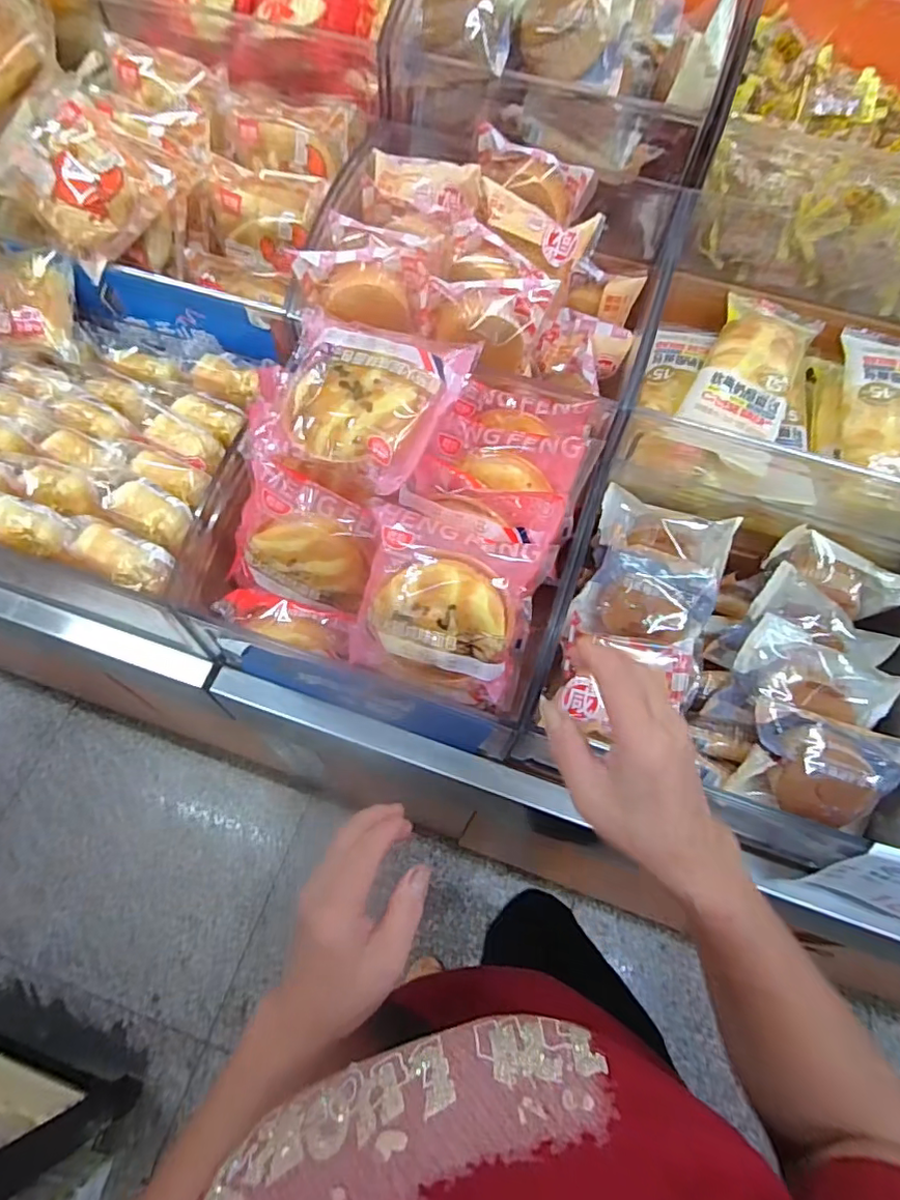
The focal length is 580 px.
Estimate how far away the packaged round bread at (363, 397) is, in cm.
43.7
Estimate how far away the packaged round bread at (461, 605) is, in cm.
44.3
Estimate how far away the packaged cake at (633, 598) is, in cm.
50.8
